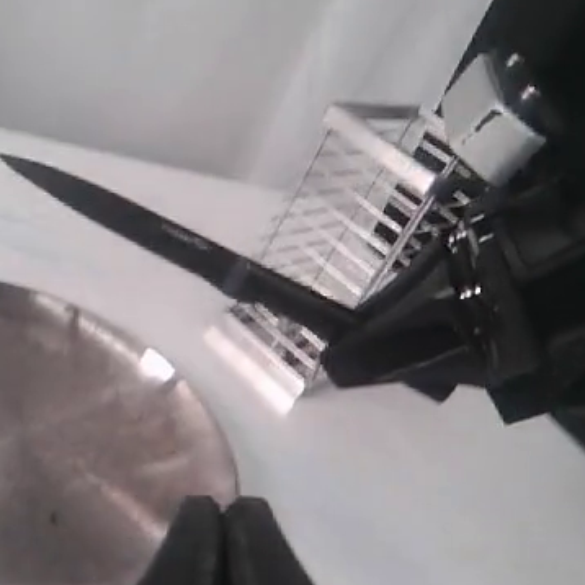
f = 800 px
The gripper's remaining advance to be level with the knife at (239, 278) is 27.1 cm.
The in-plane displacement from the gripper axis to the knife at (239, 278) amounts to 1.1 cm right and 3.5 cm down.
